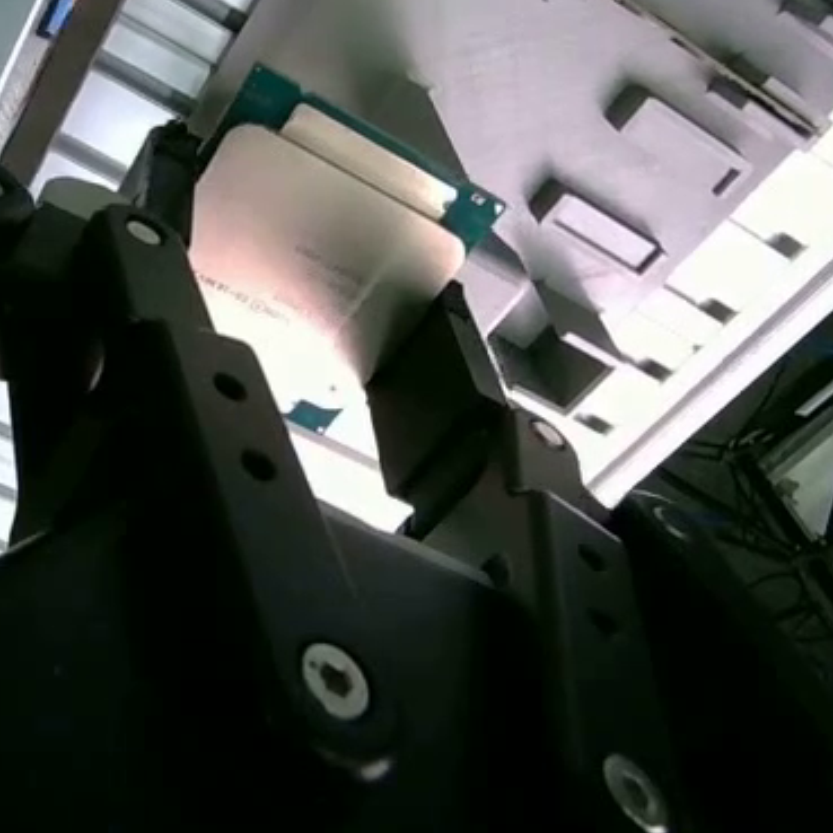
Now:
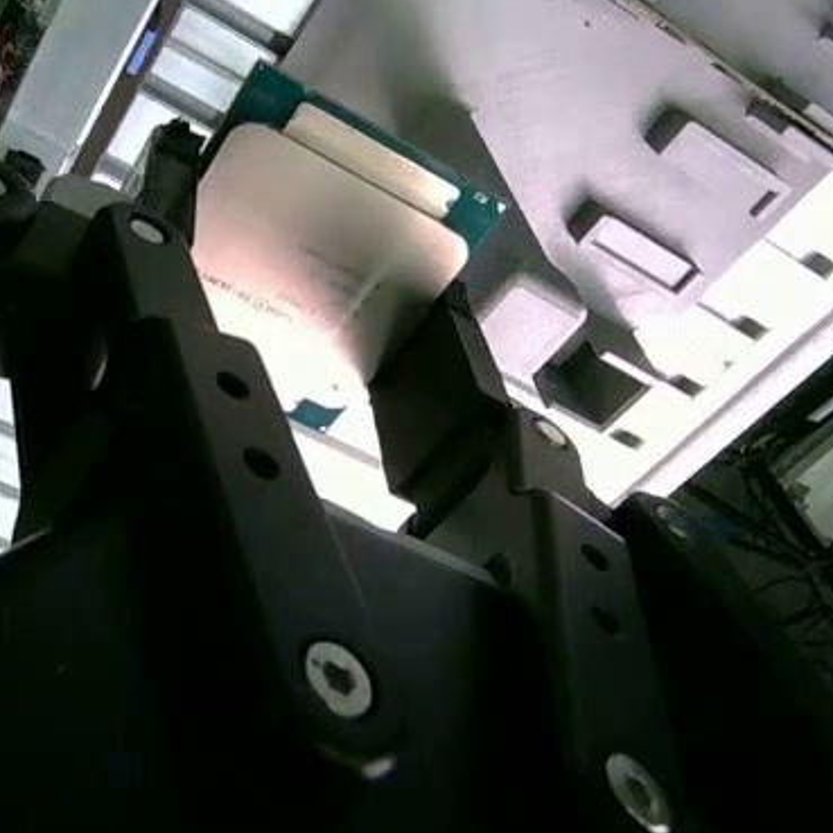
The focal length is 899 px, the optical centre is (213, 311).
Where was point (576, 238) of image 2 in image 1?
[538, 217]
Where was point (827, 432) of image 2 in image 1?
[815, 427]
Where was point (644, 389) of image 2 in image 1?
[607, 370]
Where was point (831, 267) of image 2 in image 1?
[798, 248]
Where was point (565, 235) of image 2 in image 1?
[527, 214]
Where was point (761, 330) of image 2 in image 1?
[730, 313]
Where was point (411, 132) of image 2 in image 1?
[370, 109]
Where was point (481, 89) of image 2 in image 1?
[439, 65]
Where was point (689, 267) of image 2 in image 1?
[653, 247]
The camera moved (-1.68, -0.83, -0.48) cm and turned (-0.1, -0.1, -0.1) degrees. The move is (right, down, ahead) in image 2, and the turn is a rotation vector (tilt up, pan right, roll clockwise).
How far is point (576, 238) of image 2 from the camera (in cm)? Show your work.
Same point in image 1: (538, 217)
Lens distortion: small
Corrected for the turn = (538, 217) rotated by (0.1, 0.1, 0.1) degrees = (540, 216)
Disparity in x = 540 - 576 = -36 px
Pixels from centre = 540 - 213 = 327 px
Depth = (focal length * move right - pixels from centre * move ahead) / disparity = (899 * (-1.68) - 327 * (-0.48)) / (-36) = (-1510.32 - (-156.96)) / (-36) = -1353.36 / (-36) = 37.6 cm
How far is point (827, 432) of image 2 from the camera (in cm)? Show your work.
Same point in image 1: (815, 427)
Lens distortion: too large to triangulate
Estimated depth: about 129.8 cm
